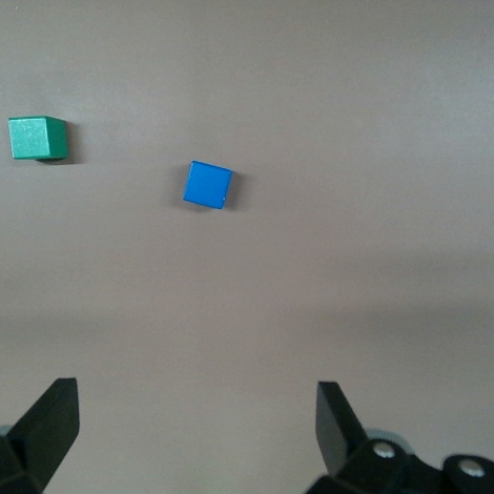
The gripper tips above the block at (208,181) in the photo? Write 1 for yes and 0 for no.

0.

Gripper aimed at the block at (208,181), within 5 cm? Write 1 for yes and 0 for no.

0

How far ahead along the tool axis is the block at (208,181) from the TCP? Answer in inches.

12.9 in.

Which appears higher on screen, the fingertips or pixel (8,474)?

The fingertips.

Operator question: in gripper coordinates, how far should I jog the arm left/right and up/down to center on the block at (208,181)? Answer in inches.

Left 0.4 in and up 3.8 in.

